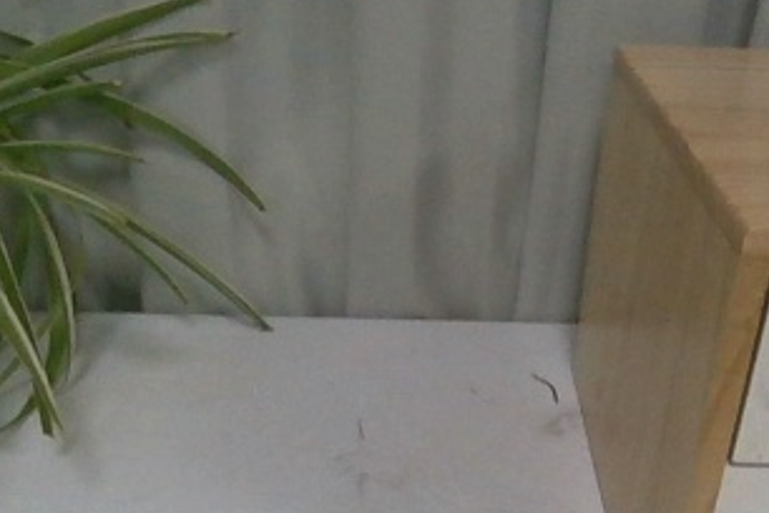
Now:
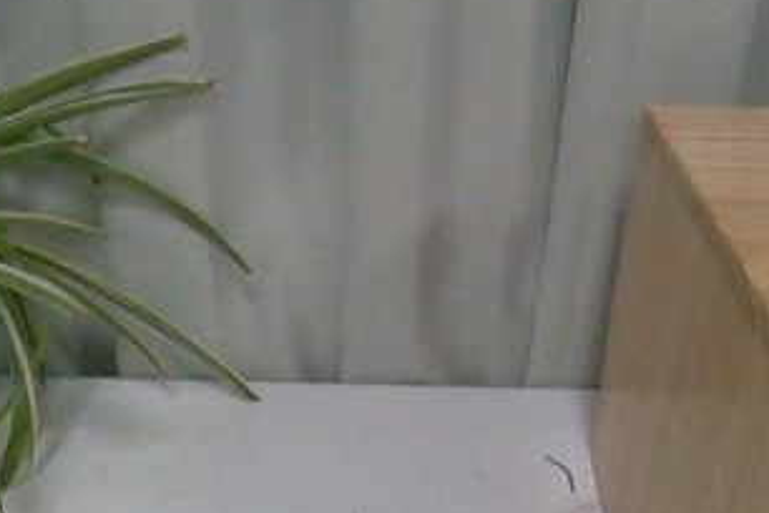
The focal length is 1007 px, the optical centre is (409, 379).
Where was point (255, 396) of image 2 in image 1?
[268, 326]
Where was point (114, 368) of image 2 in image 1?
[138, 304]
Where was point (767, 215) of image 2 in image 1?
[713, 115]
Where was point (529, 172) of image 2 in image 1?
[515, 116]
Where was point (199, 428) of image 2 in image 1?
[218, 353]
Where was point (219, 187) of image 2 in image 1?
[238, 131]
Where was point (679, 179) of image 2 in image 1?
[641, 97]
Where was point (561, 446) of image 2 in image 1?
[546, 367]
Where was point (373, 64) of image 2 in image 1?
[375, 16]
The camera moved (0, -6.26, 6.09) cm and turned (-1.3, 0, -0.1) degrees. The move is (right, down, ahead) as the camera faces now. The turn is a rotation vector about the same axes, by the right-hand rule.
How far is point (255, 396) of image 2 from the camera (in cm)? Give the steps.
Match in image 1: (268, 326)
Lens distortion: small
Without the rotation = (268, 326) rotated by (1.3, 0, 0.1) degrees = (268, 303)
Parallax in y = 303 − 396 = -93 px
Pixels from centre = 303 − 379 = -76 px
Depth = (focal length × move down − pixels from centre × move ahead) / parallax = (1007 × (-6.26) − (-76) × 6.09) / (-93) = (-6303.82 − (-462.84)) / (-93) = -5840.98 / (-93) = 62.8 cm
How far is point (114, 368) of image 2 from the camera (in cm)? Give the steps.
Match in image 1: (138, 304)
Lens distortion: small
Without the rotation = (138, 304) rotated by (1.3, 0, 0.1) degrees = (138, 281)
Parallax in y = 281 − 368 = -87 px
Pixels from centre = 281 − 379 = -98 px
Depth = (focal length × move down − pixels from centre × move ahead) / parallax = (1007 × (-6.26) − (-98) × 6.09) / (-87) = (-6303.82 − (-596.82)) / (-87) = -5707 / (-87) = 65.6 cm
